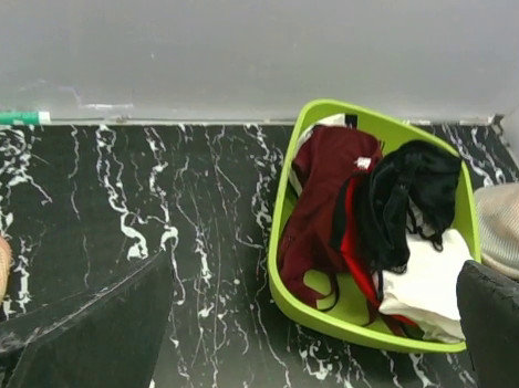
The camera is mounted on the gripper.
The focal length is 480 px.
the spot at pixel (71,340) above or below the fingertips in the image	below
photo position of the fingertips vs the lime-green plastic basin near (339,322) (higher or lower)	higher
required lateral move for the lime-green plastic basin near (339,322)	right
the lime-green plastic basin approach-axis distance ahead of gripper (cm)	15
